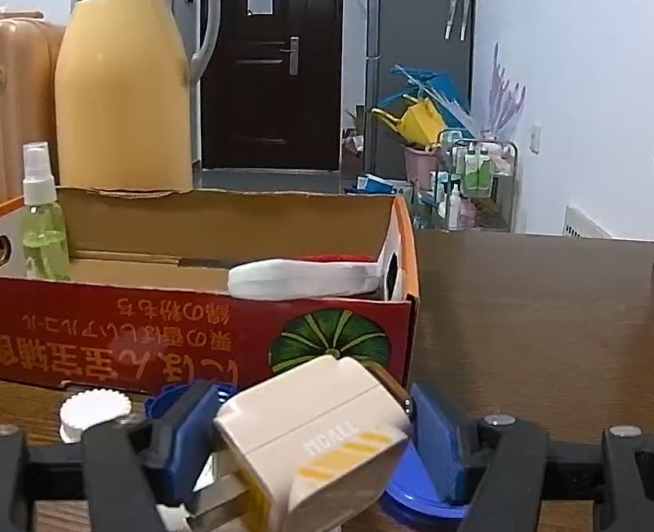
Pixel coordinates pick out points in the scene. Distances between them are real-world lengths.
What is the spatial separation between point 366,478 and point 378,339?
151 mm

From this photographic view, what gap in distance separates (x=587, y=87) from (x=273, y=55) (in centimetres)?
349.4

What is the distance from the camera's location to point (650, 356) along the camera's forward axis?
0.360 m

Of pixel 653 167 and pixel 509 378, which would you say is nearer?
pixel 509 378

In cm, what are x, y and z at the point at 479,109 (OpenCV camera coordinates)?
(73.3, -74.4, 265.6)

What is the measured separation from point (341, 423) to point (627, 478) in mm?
65

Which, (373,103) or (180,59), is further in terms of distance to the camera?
(373,103)

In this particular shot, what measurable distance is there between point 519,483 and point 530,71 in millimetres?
2023

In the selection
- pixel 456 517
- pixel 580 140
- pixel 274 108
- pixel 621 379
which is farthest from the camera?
pixel 274 108

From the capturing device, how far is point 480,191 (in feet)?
6.355

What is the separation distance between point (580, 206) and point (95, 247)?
1.268 m

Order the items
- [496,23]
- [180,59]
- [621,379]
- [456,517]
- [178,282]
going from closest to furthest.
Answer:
[456,517] → [621,379] → [178,282] → [180,59] → [496,23]

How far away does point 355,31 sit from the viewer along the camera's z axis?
14.151ft

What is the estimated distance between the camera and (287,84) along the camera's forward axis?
176.68 inches

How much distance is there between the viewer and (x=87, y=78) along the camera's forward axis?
0.489 metres

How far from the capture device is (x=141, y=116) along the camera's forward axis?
511 millimetres

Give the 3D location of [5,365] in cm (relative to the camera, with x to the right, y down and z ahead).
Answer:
(-18.9, 6.0, 30.3)

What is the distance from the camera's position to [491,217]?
6.730ft

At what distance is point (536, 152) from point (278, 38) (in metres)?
3.157

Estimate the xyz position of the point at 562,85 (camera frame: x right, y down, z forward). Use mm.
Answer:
(685, -518, 1529)

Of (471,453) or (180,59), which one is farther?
(180,59)

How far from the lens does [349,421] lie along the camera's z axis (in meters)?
0.125

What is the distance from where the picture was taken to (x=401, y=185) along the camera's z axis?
9.519ft
